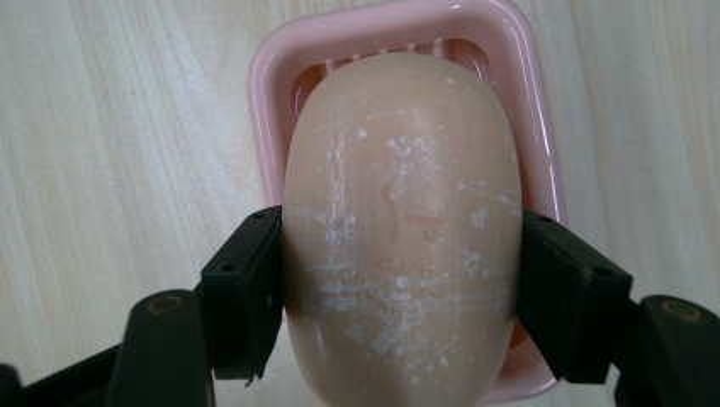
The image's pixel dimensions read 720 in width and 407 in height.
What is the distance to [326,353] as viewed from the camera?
0.244ft

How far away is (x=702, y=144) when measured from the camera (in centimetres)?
13.5

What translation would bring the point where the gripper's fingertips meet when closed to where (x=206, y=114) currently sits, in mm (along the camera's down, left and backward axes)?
(-41, 67, -29)

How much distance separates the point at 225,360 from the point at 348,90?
0.187 feet

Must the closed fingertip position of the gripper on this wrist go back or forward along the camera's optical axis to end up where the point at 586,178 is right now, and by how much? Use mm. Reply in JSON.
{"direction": "forward", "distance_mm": 25}

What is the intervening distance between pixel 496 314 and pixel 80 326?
15.8 cm

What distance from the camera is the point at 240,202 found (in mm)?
142

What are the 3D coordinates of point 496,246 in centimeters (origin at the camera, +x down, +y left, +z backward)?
(0.9, -2.7, -7.4)

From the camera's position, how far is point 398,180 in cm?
7.1

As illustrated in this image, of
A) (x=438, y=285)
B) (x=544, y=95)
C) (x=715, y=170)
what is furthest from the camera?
(x=715, y=170)

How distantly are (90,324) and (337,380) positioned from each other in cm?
12.5

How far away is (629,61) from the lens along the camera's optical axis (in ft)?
0.442

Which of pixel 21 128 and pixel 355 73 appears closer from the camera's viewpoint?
pixel 355 73

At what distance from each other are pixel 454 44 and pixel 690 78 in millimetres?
95

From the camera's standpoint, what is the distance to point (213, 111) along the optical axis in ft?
0.463

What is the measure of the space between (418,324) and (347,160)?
0.034 m

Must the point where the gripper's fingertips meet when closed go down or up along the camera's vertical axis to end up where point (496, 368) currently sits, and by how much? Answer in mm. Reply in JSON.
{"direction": "down", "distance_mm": 29}

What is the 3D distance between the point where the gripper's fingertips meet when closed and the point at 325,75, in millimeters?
50

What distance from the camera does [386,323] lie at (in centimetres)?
7.0

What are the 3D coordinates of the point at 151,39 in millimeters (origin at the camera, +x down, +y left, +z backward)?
(-63, 80, -141)

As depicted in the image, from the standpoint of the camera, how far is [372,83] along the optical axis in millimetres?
76

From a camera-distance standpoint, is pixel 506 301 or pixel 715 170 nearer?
pixel 506 301

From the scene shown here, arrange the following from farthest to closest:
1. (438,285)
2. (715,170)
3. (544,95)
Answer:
(715,170) → (544,95) → (438,285)

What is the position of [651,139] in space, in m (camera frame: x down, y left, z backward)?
(-0.023, -0.108, -0.136)

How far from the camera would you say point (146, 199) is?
0.470 ft

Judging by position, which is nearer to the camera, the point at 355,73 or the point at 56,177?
the point at 355,73

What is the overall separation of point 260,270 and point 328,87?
0.133 ft
